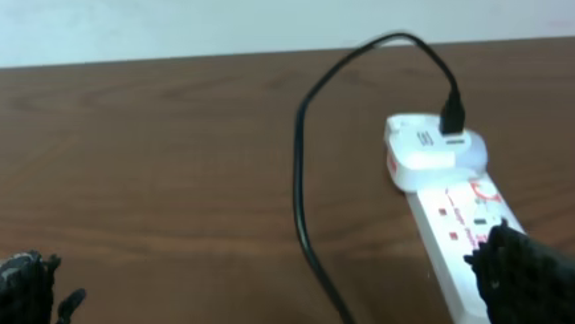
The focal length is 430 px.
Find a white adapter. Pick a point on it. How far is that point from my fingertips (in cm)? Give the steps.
Where the fingertips would meet: at (249, 281), depth ≈ 9.5 cm
White adapter: at (435, 162), depth ≈ 32.1 cm
Ahead = object depth − fingertip depth = 32.1 − 9.5 = 22.6 cm
Right of the fingertips ≈ 13.8 cm
Down from the fingertips ≈ -0.5 cm
Total distance = √(ahead² + right² + down²) = √(22.6² + 13.8² + (-0.5)²) = 26.5 cm
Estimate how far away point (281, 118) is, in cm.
47.4
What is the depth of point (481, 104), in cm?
47.7
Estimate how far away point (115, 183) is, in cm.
40.0
